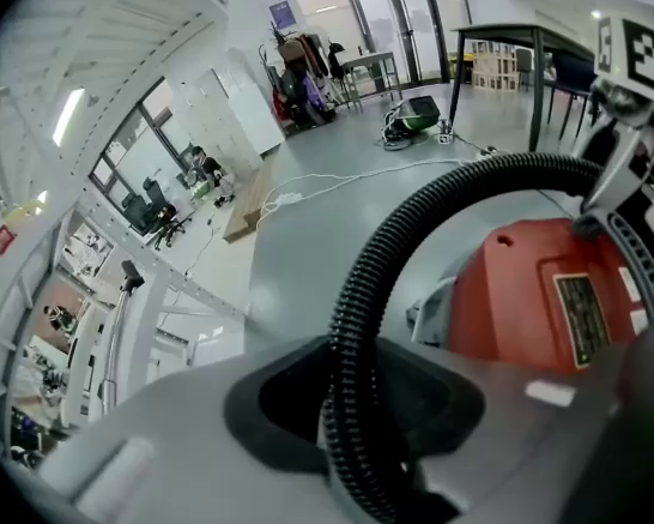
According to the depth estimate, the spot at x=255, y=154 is 2.62 m from the camera.
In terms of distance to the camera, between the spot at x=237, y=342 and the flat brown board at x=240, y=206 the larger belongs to the flat brown board at x=240, y=206.
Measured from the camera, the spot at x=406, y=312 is 0.50 m away.
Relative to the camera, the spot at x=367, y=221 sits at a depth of 0.77 m.
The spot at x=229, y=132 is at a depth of 2.30 m.
